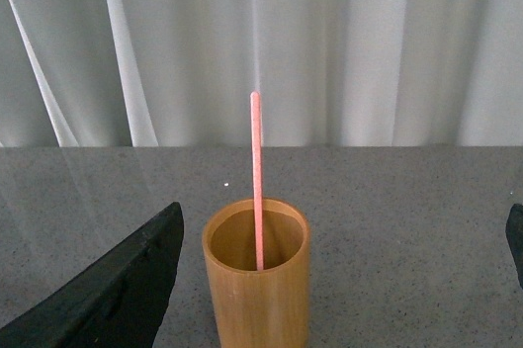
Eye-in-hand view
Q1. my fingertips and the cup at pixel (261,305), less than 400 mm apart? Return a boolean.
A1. true

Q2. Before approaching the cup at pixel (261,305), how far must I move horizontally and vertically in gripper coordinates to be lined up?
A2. 40 mm left, 182 mm down

